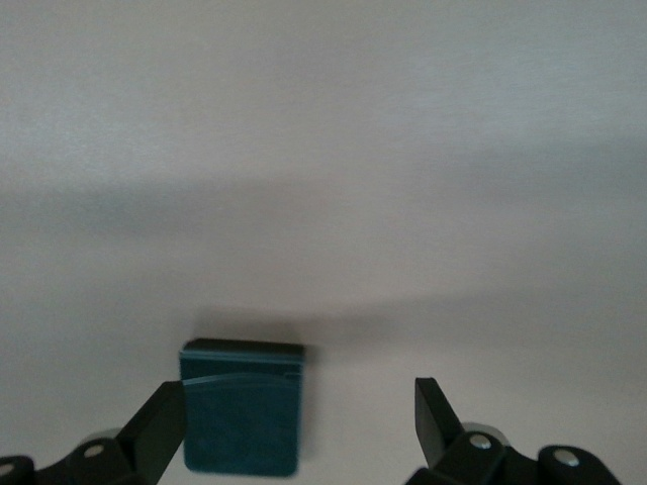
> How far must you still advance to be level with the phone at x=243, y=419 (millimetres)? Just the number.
58
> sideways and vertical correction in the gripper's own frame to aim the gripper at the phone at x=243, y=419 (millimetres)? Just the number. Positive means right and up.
(-37, -50)
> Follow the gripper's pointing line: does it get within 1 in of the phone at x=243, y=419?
No.
